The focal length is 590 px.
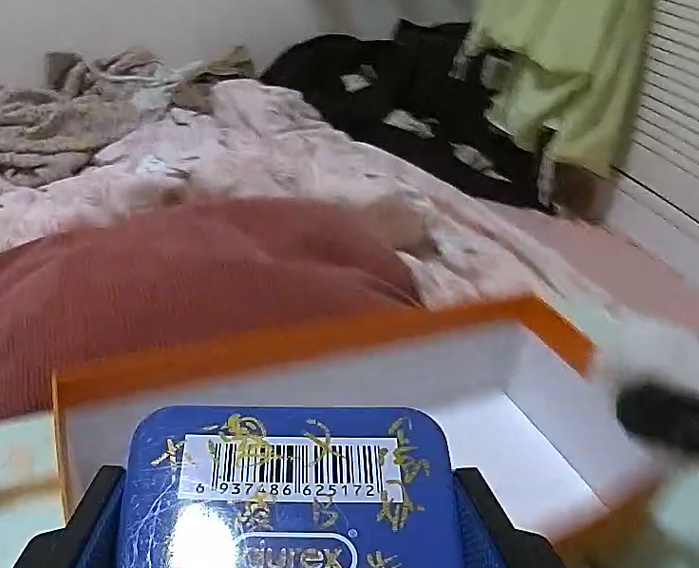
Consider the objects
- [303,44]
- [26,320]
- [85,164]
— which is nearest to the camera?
[26,320]

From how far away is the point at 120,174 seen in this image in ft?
1.741

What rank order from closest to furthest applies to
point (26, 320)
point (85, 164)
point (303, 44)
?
point (26, 320) → point (85, 164) → point (303, 44)

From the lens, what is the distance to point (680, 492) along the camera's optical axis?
0.875ft

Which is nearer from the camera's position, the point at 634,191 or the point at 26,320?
the point at 26,320

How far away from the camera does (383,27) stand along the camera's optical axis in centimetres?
131.3

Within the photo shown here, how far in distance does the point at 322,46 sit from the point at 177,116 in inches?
16.41

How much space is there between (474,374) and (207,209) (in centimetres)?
23.3

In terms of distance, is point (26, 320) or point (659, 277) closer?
point (26, 320)

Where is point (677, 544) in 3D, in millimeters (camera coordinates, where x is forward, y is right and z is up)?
(237, 168, -123)

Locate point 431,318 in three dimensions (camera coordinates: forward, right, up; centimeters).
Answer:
(27.2, 3.9, -1.6)

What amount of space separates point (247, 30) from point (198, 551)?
128.3 cm

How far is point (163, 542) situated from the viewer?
89mm

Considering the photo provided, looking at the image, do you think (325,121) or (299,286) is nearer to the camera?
(299,286)

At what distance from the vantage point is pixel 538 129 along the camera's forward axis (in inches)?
41.51

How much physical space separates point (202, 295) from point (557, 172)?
936 mm

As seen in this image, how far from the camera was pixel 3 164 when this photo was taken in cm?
82.8

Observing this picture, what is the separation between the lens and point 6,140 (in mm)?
852

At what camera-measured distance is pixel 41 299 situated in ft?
1.027

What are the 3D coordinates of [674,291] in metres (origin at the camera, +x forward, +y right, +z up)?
(0.893, 0.560, -0.002)

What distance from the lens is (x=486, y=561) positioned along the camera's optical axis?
8.6 centimetres

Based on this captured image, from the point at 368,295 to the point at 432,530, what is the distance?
0.965ft

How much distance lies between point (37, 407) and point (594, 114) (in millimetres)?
1004
